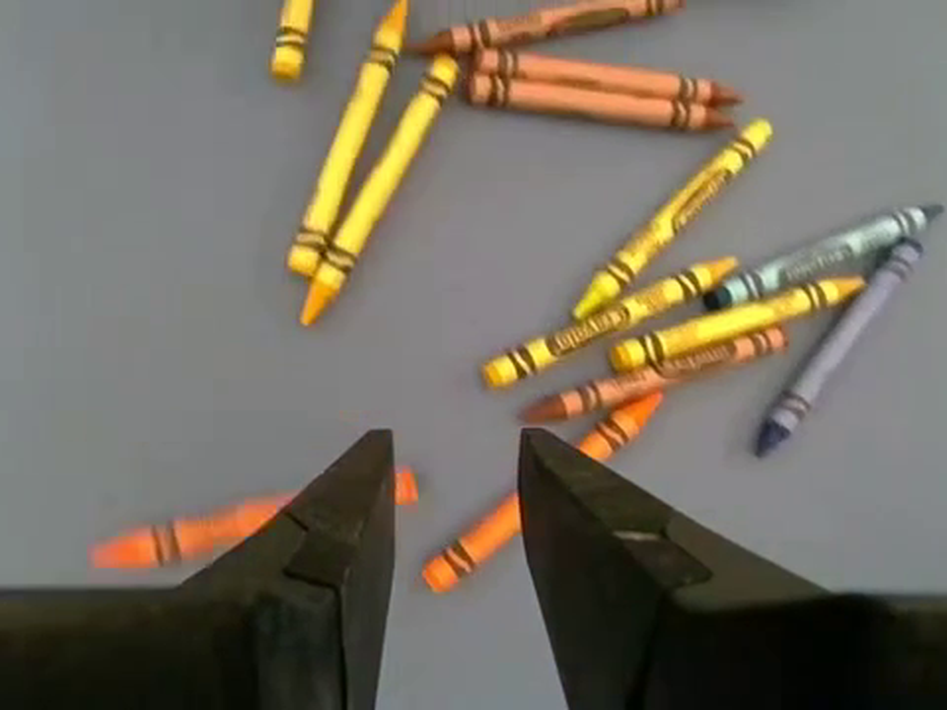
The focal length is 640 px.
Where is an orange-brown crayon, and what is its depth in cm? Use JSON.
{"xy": [496, 91], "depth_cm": 20.0}
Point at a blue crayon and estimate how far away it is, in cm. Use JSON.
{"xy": [839, 249], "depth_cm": 21.3}
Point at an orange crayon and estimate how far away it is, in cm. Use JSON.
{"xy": [484, 541], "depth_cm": 19.0}
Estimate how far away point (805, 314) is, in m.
0.214
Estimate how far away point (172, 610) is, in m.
0.035
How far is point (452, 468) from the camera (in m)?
0.197
